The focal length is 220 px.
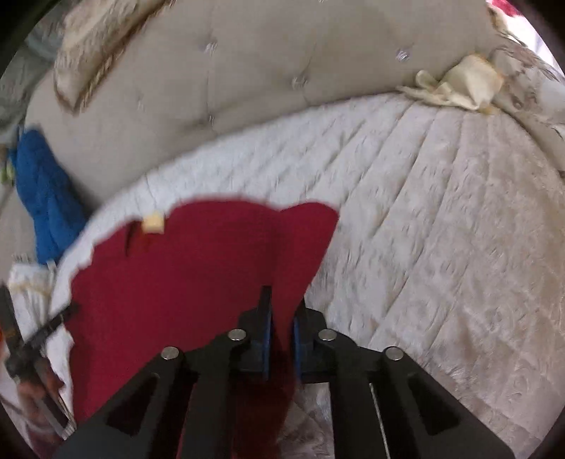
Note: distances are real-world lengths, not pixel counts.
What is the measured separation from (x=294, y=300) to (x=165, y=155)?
360 mm

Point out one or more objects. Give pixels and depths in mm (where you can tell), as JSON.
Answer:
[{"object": "red shirt", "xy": [177, 282], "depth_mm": 154}, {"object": "cream cloth", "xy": [459, 85]}, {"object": "quilted cover", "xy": [441, 230], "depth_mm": 107}, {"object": "patterned pillow", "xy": [95, 39]}]

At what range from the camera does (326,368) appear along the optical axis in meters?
0.067

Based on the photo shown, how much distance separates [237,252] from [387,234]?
0.327 feet

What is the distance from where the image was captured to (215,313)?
5.17 inches

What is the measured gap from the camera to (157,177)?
0.323 m

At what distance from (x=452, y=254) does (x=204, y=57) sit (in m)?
0.330

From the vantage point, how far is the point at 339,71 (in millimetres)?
212

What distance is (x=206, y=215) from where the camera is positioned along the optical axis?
175 millimetres

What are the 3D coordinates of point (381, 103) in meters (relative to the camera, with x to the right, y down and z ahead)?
(0.119, -0.160, 0.207)

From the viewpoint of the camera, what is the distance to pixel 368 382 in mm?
53

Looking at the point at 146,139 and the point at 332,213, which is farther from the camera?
the point at 146,139

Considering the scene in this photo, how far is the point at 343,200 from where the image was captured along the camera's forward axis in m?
0.147

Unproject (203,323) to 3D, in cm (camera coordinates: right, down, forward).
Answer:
(-5.3, 5.7, 12.9)

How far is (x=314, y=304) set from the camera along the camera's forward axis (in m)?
0.117

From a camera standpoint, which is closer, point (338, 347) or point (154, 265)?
point (338, 347)

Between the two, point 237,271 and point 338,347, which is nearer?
point 338,347

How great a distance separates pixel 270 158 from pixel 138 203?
244mm
